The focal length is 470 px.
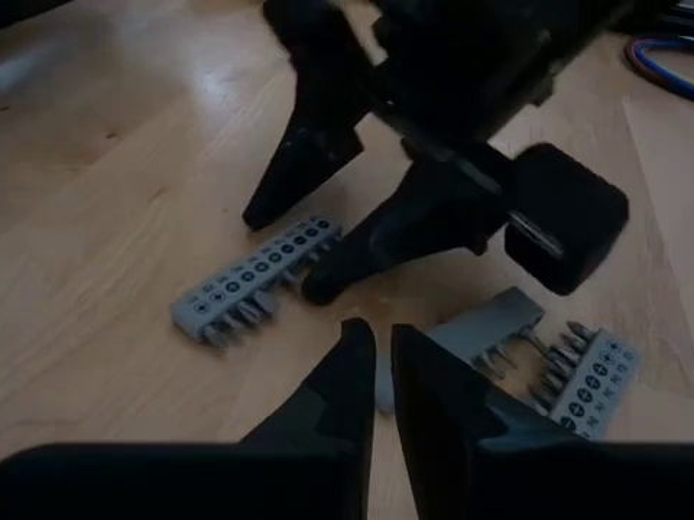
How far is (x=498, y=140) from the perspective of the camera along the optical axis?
31.0cm

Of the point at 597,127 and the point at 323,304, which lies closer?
the point at 323,304

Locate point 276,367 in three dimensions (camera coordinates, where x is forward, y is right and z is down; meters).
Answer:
(0.173, -0.026, 0.040)

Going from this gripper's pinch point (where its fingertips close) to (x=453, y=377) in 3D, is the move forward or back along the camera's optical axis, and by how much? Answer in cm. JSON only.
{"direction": "back", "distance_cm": 3.3}

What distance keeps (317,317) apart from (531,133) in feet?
0.726

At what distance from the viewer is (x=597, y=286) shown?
224 mm

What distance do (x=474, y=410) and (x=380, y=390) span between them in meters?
0.109

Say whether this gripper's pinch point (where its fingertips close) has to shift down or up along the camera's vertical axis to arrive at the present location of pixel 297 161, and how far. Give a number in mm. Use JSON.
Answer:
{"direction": "up", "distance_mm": 66}

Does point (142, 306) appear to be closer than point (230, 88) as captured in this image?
Yes

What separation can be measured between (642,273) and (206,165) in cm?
23.3

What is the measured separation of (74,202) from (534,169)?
0.208m

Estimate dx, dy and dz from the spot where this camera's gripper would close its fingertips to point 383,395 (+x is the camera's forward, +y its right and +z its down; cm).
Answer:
(6.0, 0.6, 2.9)

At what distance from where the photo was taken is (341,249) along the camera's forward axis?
19.7 cm

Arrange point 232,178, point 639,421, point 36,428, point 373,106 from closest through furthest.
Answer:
1. point 36,428
2. point 639,421
3. point 373,106
4. point 232,178

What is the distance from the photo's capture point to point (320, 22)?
213 mm

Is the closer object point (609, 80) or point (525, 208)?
point (525, 208)

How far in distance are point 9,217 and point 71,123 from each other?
8.6cm

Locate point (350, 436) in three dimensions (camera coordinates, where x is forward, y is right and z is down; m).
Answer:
(0.058, 0.000, 0.022)

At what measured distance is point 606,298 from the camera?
21.9 cm

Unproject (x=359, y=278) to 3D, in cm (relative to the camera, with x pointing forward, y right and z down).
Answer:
(19.7, 0.5, 0.8)

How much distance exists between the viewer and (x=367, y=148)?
28.8 cm

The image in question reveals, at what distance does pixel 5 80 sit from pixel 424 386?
1.154 ft

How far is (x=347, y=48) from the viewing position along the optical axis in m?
0.222

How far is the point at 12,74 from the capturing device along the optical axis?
0.305 m

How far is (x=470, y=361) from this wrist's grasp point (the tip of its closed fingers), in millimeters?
84

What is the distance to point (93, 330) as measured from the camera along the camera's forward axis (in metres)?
0.175

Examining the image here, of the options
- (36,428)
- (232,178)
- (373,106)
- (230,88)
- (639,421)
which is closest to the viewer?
(36,428)
